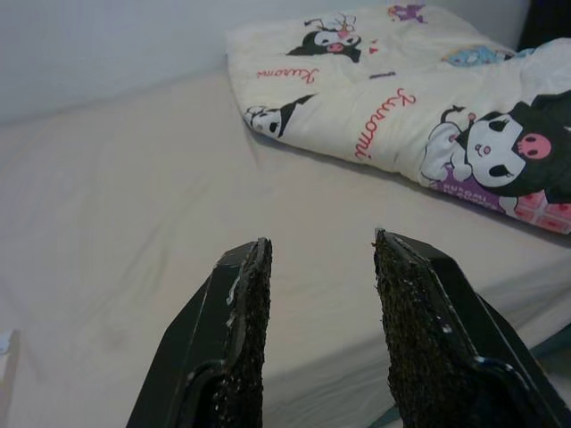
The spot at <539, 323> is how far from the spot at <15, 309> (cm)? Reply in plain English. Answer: Roughly 75.4 centimetres.
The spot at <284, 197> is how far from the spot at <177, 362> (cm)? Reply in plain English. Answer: Roughly 55.0 centimetres.
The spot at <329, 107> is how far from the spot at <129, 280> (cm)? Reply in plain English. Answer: Roughly 41.9 centimetres.
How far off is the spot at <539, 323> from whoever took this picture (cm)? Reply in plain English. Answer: Estimated at 51.9 centimetres.
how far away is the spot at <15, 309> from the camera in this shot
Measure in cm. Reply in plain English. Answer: 53.3 centimetres or so.
